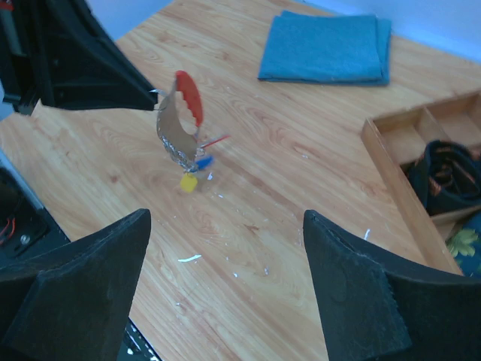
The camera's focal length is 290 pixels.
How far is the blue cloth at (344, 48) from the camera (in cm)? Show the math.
Real size ≈ 23.7 cm
Opposite edges: (266, 45), (388, 51)
Size in pixels = √((388 - 266)² + (51 - 45)²) = 122 px
Depth = focal length · real size / size in pixels = 290 · 23.7 / 122 = 56.3 cm
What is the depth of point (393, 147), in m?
0.462
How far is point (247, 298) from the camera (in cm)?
38.5
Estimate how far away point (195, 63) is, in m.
0.641
